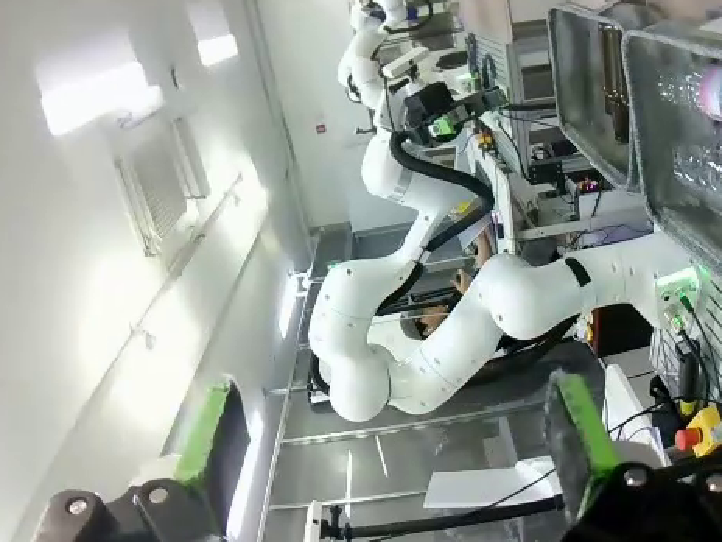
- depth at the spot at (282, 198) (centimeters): 516.8
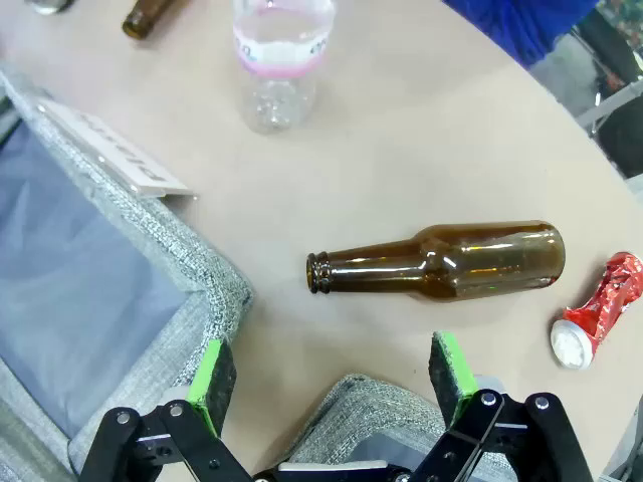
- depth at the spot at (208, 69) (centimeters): 26.6
